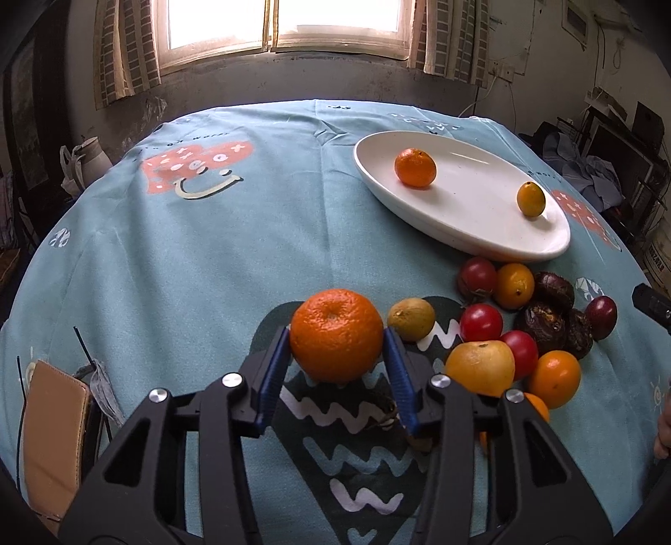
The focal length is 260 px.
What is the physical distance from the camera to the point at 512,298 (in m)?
0.147

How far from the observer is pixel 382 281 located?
17.1cm

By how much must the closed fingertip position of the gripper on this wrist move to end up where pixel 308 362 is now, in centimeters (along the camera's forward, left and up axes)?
(-2.5, 1.2, -0.7)

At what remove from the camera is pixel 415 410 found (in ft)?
0.218

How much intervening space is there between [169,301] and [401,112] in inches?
21.18

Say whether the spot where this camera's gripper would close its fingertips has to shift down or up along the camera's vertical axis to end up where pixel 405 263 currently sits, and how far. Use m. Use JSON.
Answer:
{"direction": "up", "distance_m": 0.037}

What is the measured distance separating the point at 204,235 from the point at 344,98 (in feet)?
3.185

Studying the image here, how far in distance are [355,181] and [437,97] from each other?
0.992 meters

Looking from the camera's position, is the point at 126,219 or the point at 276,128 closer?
the point at 126,219

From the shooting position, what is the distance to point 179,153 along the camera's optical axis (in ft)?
0.926

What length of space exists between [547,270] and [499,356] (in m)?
0.157

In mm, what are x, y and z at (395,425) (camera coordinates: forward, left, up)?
(109, -30, -80)

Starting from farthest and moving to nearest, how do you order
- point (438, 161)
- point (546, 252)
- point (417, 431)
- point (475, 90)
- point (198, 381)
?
point (475, 90)
point (438, 161)
point (546, 252)
point (198, 381)
point (417, 431)

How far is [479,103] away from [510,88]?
0.757ft

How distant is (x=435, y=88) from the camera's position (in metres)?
0.849

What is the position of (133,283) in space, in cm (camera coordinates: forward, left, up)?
(14.6, 14.8, -1.3)

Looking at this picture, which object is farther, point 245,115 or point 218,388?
point 245,115

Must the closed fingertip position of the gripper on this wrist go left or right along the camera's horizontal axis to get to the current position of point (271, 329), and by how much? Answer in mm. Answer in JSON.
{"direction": "left", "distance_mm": 36}

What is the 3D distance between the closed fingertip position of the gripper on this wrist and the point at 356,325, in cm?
2.7

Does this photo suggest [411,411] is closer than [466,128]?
Yes

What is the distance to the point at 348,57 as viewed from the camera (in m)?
0.759

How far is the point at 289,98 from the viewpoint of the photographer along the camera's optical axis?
2.838 feet

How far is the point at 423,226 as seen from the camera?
0.178m

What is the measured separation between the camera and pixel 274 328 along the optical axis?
0.141 meters

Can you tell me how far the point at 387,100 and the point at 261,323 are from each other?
3.559 feet

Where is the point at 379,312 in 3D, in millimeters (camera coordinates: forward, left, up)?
(155, -27, -28)

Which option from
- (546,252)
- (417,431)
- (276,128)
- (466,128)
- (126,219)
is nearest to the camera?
(417,431)
